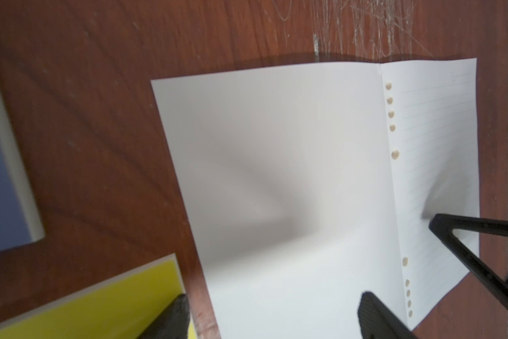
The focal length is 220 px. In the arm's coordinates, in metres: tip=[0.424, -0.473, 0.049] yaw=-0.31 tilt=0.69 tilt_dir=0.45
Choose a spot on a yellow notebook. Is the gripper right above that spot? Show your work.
Yellow notebook: at (81, 329)
Spot straight below the gripper: (252, 272)
Offset right in the picture ≈ -0.070 m
Offset up in the picture ≈ -0.004 m
Picture right, in the arm's axes = (cos(yaw), sin(yaw)) = (cos(-0.31), sin(-0.31)) = (0.952, -0.305)
Picture up, in the arm's axes = (-sin(yaw), cos(yaw)) = (0.305, 0.952)
Move = offset right × picture right + offset up × picture up = -0.070 × (0.952, -0.305) + (-0.004) × (0.305, 0.952) = (-0.068, 0.018) m
Goal = tip + move = (0.424, -0.473) + (-0.068, 0.018) = (0.356, -0.455) m
Distance to move = √((-0.068)² + 0.018²) = 0.070 m
Lined up (within 0.02 m)? 0.070 ≥ 0.02, so no
